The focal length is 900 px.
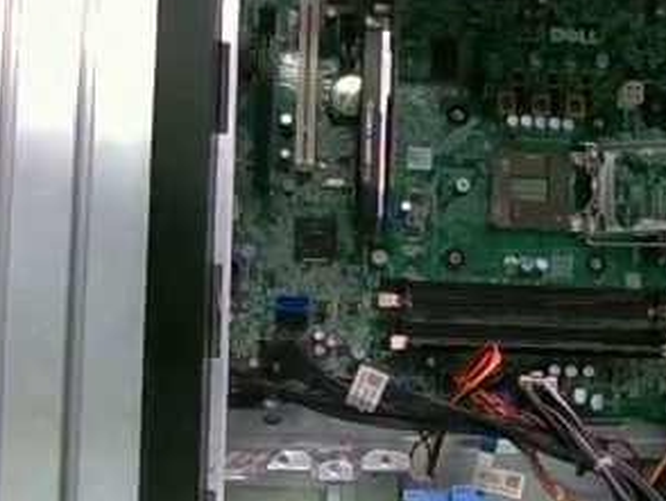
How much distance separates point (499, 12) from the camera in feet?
1.588

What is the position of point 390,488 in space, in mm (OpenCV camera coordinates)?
(30, 124, 457)

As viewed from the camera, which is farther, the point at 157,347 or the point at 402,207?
the point at 402,207

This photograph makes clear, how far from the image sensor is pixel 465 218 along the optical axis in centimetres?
46.8

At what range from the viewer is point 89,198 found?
479mm

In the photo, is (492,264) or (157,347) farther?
(492,264)

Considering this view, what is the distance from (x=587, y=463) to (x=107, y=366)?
9.59 inches

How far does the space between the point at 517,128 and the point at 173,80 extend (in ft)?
0.726

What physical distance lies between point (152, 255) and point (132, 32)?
0.735 ft

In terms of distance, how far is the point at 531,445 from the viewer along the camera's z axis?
39.7 cm

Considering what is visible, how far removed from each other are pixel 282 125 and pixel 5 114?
0.471 ft

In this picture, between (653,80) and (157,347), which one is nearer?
(157,347)

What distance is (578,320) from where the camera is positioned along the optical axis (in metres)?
0.454

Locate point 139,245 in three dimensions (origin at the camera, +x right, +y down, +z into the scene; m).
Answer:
(-0.098, -0.001, 0.474)

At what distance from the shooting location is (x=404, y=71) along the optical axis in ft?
1.568

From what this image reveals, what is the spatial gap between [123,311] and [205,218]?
0.591 feet

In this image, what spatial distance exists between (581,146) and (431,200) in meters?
0.084

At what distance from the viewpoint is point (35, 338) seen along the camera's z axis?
468 millimetres

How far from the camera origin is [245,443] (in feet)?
1.497

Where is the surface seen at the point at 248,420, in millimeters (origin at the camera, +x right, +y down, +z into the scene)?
(-43, 87, 458)

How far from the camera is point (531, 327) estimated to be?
1.484 feet
